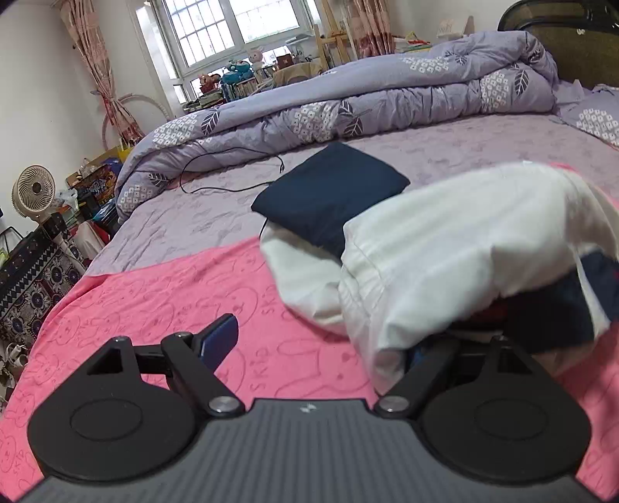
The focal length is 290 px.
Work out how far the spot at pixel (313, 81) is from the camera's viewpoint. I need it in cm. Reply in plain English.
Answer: About 82.7 centimeters.
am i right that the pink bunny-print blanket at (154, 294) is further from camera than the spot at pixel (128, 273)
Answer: No.
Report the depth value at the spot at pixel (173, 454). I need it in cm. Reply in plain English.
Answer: 4.1 centimeters or so.
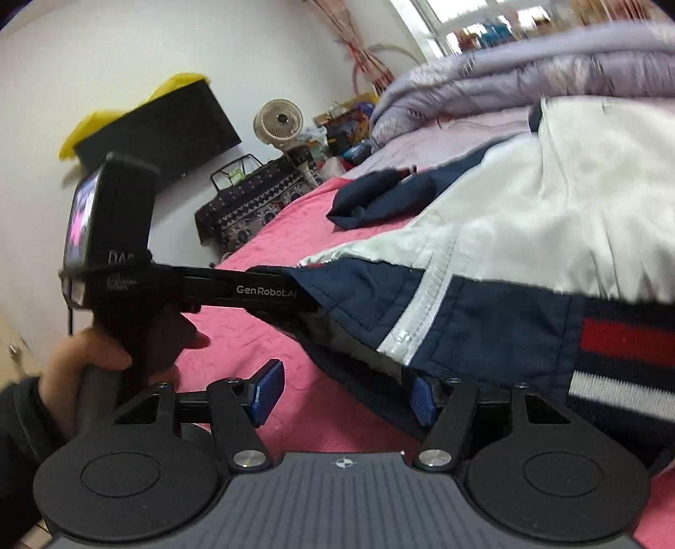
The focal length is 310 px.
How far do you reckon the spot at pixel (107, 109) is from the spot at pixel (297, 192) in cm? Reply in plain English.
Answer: I'd say 133.5 centimeters.
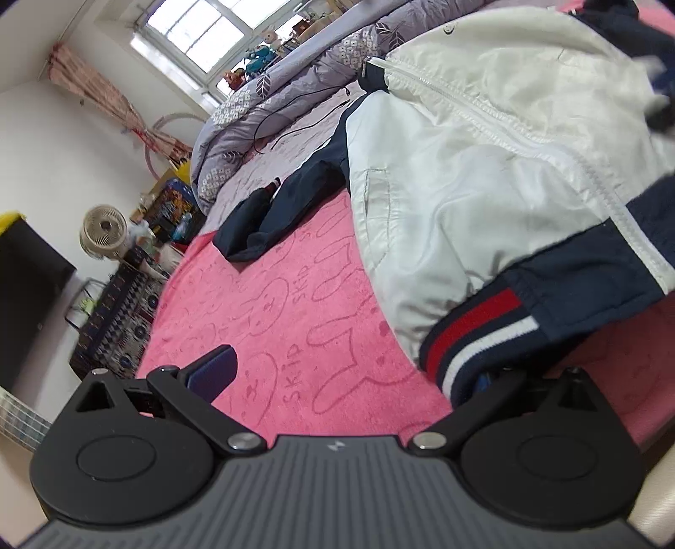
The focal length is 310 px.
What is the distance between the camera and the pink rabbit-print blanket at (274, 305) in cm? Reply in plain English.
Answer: Somewhere near 31.9 centimeters.
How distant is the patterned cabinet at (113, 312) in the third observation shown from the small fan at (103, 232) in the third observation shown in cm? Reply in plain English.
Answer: My estimate is 39.6 centimeters.
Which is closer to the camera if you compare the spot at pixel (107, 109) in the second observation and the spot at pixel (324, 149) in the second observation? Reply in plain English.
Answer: The spot at pixel (107, 109) in the second observation, by the look of it.
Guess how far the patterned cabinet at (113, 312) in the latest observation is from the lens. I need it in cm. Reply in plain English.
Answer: Estimated at 122.4 centimeters.
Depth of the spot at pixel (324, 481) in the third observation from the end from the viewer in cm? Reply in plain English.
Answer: The depth is 3.8 centimeters.
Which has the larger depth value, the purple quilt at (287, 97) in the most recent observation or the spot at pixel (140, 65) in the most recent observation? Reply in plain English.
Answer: The spot at pixel (140, 65) in the most recent observation lies farther out.
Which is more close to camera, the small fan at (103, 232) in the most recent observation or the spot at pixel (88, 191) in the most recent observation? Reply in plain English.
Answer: The small fan at (103, 232) in the most recent observation, it seems.
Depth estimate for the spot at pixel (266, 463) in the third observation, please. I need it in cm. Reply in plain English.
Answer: The depth is 5.4 centimeters.
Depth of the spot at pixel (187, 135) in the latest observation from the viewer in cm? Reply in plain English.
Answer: 223.5 centimeters or so.
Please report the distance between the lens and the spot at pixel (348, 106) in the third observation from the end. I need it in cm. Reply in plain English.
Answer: I'd say 79.3 centimeters.
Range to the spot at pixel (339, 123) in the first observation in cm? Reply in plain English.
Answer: Somewhere near 81.1 centimeters.
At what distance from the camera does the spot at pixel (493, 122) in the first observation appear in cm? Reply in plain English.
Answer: That's 71.5 centimeters.
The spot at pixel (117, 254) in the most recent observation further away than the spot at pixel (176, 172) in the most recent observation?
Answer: No.
